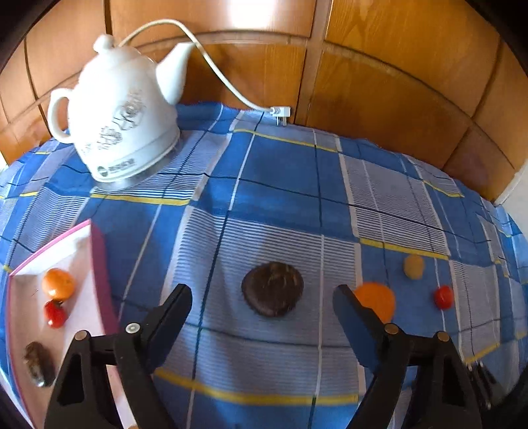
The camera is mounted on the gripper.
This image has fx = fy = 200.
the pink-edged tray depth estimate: 13 centimeters.
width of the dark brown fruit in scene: 4 centimeters.
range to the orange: 13 centimeters.
